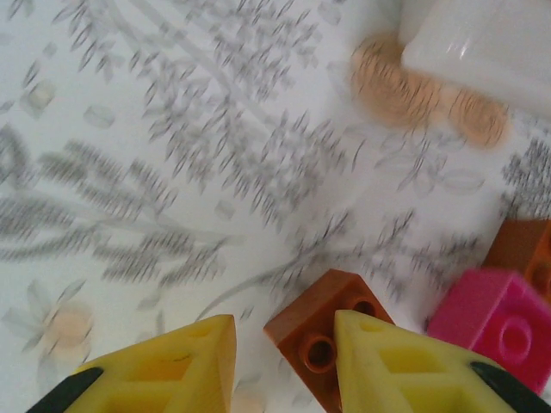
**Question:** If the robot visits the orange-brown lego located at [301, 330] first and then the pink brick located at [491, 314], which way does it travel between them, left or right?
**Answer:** right

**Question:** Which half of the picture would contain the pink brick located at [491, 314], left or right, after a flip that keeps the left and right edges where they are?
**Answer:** right

